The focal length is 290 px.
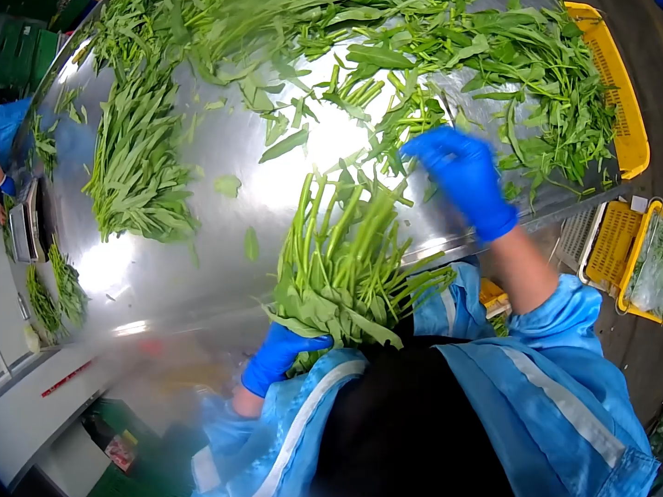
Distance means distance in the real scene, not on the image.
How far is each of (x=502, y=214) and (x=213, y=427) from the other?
0.456 m

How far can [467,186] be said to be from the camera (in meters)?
0.263

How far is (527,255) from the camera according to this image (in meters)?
0.253

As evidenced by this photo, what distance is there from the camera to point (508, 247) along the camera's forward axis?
26.4cm

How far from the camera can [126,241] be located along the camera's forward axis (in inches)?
24.33

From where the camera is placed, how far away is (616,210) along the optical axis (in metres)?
0.695

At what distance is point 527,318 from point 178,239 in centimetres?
63.4

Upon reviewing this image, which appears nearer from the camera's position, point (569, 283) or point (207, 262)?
point (569, 283)

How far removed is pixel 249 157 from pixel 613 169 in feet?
2.486

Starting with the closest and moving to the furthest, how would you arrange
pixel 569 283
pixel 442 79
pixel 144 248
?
pixel 569 283
pixel 442 79
pixel 144 248

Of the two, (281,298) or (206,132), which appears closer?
(281,298)

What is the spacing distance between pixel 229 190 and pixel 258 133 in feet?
0.399

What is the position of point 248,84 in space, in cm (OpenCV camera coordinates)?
(-16.4, -30.3, 45.5)

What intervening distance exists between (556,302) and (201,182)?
616mm

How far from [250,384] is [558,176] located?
0.628 m

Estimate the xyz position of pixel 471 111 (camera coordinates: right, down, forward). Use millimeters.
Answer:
(238, -238, 409)

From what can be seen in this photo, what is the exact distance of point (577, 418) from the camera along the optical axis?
0.377 feet

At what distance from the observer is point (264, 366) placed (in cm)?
33.8

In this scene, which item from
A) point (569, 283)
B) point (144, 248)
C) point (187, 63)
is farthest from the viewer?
point (144, 248)

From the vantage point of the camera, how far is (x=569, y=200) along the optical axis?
40.7cm

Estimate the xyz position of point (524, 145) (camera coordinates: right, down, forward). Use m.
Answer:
(0.343, -0.182, 0.399)

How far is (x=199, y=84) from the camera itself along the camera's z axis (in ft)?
1.554

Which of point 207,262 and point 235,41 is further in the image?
point 207,262
